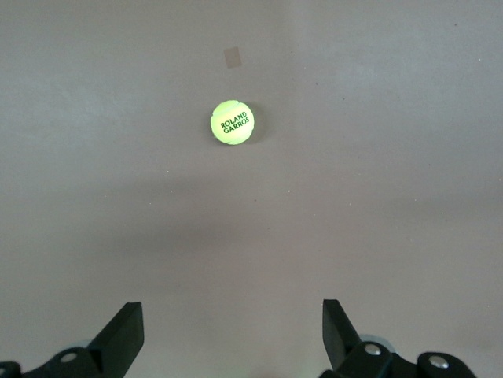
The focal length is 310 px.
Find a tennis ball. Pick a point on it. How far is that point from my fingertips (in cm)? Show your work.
Where the fingertips would meet: at (234, 307), depth ≈ 16.4 cm
Tennis ball: at (233, 121), depth ≈ 45.5 cm
Forward = object depth - fingertip depth = 45.5 - 16.4 = 29.1 cm
Right of the fingertips ≈ -2.1 cm
Down from the fingertips ≈ -16.8 cm
Straight-line distance = √(forward² + right² + down²) = √(29.1² + (-2.1)² + (-16.8)²) = 33.7 cm
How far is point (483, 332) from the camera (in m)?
0.581
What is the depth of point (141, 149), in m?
0.538
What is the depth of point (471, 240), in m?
0.540
